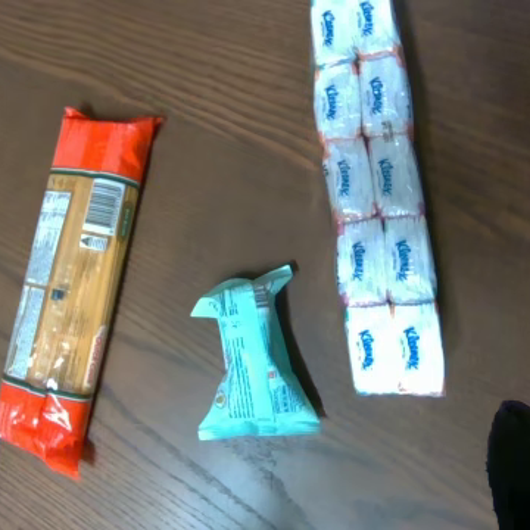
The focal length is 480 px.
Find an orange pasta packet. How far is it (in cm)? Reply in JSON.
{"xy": [92, 193], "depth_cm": 39.4}
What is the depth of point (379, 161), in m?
0.298
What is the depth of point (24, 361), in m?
0.387
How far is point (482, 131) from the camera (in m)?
0.350
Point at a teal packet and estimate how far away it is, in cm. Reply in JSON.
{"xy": [261, 407], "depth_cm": 33.2}
